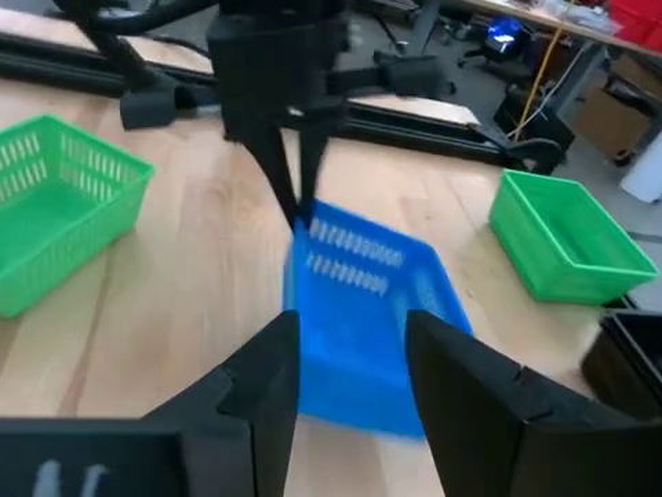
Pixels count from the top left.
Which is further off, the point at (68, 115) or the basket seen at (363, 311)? The point at (68, 115)
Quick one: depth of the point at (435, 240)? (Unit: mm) Around 480 mm
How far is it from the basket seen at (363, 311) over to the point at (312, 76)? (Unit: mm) Around 174 mm
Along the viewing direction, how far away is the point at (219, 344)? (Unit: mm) Around 313 mm
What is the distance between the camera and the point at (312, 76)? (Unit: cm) Around 20.9 cm
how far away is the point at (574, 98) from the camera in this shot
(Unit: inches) Around 126.6 in
